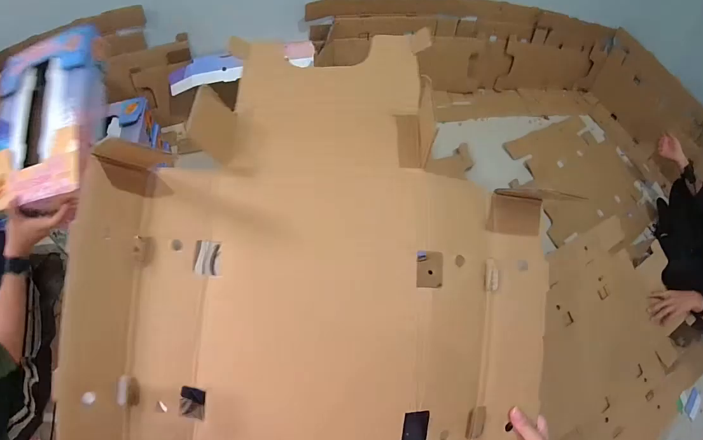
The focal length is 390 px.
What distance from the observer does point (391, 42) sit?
0.517 m

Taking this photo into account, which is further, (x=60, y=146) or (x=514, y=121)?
(x=514, y=121)

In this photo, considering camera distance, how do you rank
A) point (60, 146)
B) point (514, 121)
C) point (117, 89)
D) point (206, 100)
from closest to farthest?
point (206, 100)
point (60, 146)
point (117, 89)
point (514, 121)

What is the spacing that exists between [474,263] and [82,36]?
861mm

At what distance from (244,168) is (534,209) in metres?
0.381

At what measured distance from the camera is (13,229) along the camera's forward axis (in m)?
0.543

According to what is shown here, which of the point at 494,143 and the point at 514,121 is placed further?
the point at 514,121

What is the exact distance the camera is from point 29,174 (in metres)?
0.550

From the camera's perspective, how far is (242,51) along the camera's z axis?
1.731 feet

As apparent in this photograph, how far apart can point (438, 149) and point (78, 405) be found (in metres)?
1.256

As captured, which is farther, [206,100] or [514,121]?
[514,121]

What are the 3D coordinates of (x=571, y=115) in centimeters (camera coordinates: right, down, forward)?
(111.1, -50.1, 165.8)

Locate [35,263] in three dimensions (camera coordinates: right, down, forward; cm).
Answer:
(-75.9, 10.6, 71.4)

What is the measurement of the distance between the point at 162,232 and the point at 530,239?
1.521 ft

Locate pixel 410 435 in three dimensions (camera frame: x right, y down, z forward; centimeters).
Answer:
(7.4, 23.1, 37.7)

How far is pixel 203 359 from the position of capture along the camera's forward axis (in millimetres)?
400

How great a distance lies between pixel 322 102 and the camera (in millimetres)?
491

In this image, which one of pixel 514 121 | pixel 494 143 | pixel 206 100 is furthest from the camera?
pixel 514 121

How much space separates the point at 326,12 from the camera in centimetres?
115.0

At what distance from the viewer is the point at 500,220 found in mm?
470

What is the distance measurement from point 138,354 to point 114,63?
109.4 cm

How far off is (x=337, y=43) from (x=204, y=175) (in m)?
0.974

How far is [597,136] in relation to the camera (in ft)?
5.271
